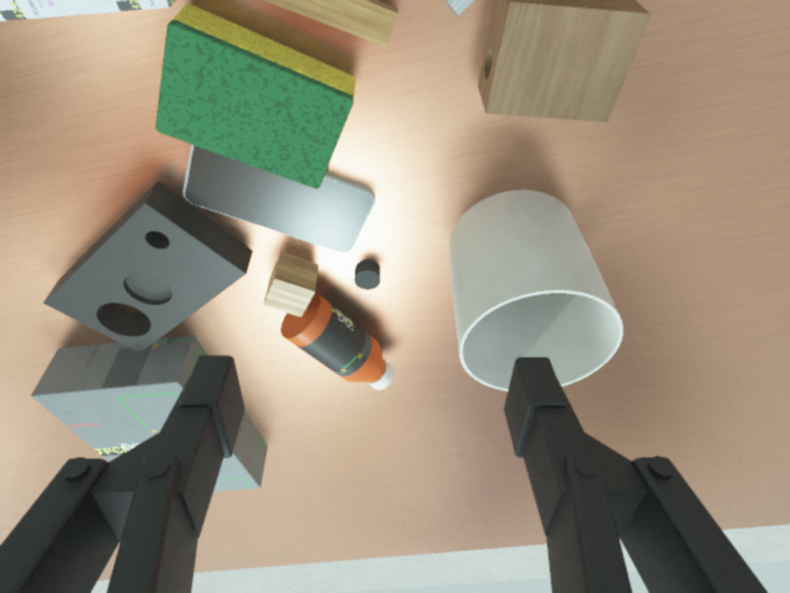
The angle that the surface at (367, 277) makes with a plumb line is 88°.
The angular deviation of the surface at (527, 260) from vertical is 1°.
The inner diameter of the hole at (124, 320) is 4.7 centimeters.
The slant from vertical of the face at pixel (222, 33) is 1°.
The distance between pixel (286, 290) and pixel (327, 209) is 8.0 centimeters.
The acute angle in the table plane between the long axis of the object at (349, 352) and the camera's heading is 37°.
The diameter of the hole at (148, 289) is 4.0 centimeters.
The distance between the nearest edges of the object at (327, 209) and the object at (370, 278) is 1.9 centimeters.
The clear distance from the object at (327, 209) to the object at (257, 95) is 0.4 centimeters.
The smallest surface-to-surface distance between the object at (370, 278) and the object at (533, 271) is 6.3 centimeters.
